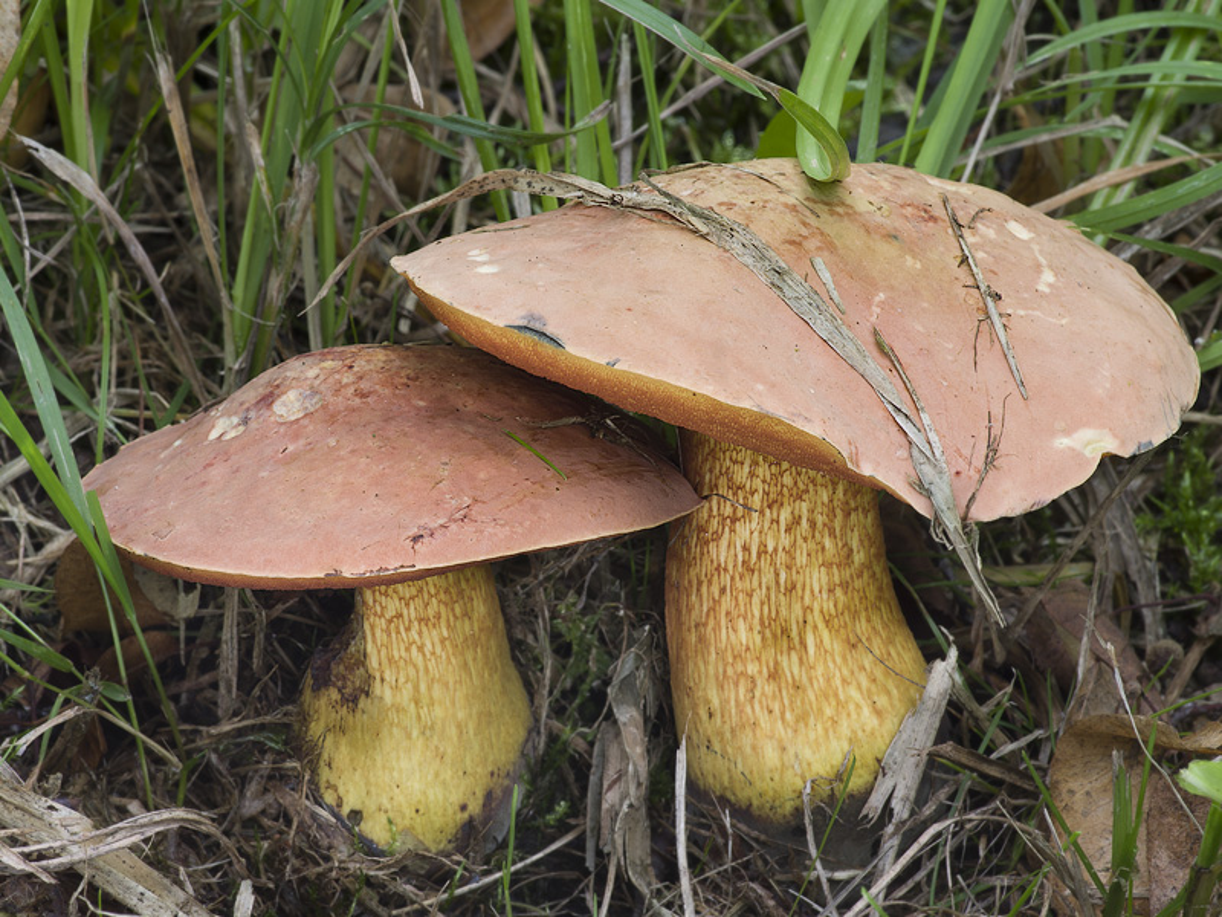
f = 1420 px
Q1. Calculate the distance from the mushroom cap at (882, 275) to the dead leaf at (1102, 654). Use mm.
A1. Just about 93 millimetres.

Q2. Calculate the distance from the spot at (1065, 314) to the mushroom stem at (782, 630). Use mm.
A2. Just about 68 millimetres.

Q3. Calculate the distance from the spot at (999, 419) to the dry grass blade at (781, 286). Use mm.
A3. Just about 36 millimetres.

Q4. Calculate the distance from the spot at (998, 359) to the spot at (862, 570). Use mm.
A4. Just about 52 millimetres.

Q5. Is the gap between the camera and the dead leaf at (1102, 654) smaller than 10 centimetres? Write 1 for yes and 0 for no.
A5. 0

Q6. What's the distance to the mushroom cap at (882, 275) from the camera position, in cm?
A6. It's 21.2 centimetres away.

